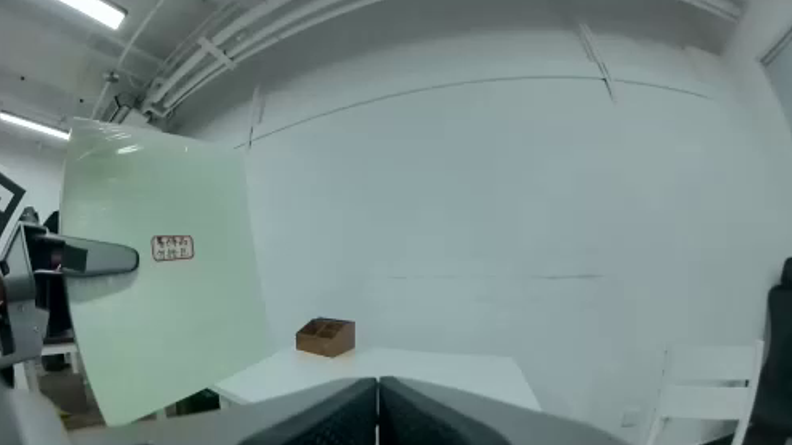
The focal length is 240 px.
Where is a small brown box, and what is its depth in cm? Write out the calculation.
Pixel: (325, 333)
Edges: (296, 336), (354, 336)
Size in pixels = 354 - 296 = 58 px
Physical size ≈ 23.9 cm
Depth = focal length * physical size / size in pixels = 240 * 23.9 / 58 = 98.9 cm
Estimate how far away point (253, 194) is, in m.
1.69
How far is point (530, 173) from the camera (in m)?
1.00
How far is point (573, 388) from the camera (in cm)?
84.8
